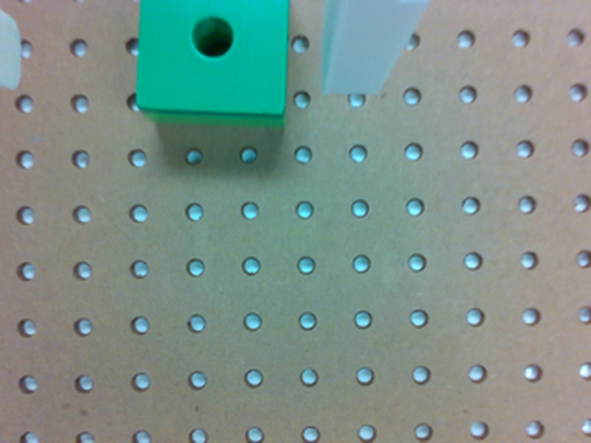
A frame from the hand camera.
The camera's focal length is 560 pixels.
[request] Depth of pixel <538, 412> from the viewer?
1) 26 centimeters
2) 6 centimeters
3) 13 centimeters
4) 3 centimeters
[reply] 1
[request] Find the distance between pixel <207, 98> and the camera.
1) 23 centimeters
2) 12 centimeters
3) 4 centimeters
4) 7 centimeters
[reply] 1
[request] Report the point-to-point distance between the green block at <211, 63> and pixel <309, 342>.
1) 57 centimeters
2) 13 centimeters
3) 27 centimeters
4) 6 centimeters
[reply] 2
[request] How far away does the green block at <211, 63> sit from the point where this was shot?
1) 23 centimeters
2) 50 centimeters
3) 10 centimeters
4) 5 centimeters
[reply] 1
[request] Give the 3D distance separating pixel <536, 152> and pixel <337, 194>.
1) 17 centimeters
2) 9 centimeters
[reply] 2
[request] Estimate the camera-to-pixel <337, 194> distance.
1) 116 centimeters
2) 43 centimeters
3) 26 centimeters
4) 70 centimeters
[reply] 3
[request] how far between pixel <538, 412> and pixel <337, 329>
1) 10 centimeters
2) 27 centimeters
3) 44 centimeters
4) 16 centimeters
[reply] 1
